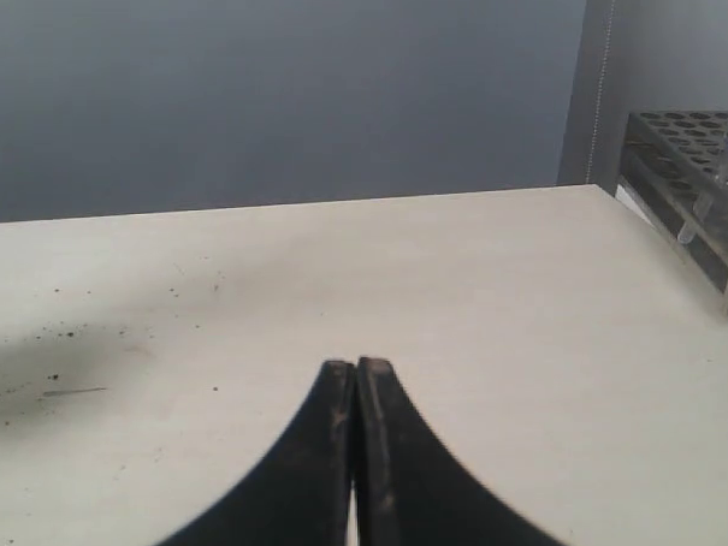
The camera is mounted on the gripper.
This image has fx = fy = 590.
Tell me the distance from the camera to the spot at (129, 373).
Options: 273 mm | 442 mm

442 mm

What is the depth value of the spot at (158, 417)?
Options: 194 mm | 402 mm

402 mm

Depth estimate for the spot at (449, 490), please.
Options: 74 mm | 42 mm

74 mm

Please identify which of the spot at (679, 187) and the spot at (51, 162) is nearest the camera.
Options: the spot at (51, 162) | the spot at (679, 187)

the spot at (679, 187)

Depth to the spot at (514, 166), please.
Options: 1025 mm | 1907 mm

1025 mm

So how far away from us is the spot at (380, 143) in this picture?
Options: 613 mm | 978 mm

978 mm

